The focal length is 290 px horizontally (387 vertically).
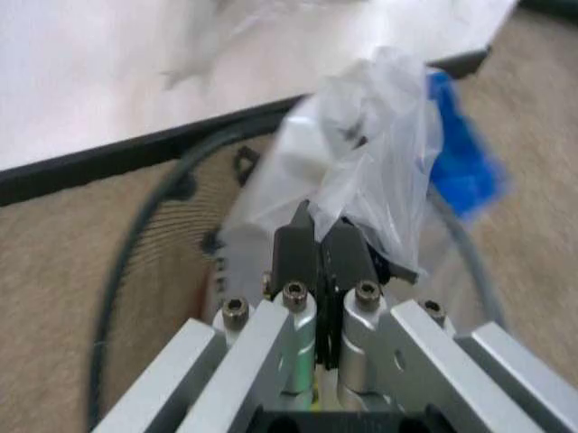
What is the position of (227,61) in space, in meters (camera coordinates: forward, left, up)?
(0.396, 0.082, 0.161)

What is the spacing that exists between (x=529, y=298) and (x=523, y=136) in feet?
0.897

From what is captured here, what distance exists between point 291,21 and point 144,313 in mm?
355

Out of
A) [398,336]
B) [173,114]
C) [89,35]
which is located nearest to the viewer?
[398,336]

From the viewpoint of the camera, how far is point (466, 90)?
635 mm

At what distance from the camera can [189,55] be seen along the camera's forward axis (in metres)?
0.274

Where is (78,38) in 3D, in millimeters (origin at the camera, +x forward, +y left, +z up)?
(306, 221, 144)

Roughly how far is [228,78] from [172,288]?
9.33 inches

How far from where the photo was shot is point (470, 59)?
614 millimetres

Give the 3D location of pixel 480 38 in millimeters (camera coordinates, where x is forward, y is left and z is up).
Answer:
(582, -386, 273)

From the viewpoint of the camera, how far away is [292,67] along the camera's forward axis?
0.445m

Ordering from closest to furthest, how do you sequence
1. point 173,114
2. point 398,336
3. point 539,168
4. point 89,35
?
point 398,336 < point 89,35 < point 173,114 < point 539,168

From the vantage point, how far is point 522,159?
0.579 m

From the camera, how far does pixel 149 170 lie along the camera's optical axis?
1.527 feet

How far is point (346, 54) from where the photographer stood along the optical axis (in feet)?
1.545

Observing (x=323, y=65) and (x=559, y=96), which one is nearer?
(x=323, y=65)

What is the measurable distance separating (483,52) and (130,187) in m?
0.717

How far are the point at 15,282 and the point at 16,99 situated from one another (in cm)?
18.2

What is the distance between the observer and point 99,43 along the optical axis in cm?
31.8

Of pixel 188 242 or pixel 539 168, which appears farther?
pixel 539 168

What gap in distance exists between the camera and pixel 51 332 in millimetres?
369

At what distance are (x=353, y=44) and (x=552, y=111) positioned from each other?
19.88 inches

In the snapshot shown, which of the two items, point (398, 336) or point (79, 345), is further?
point (79, 345)
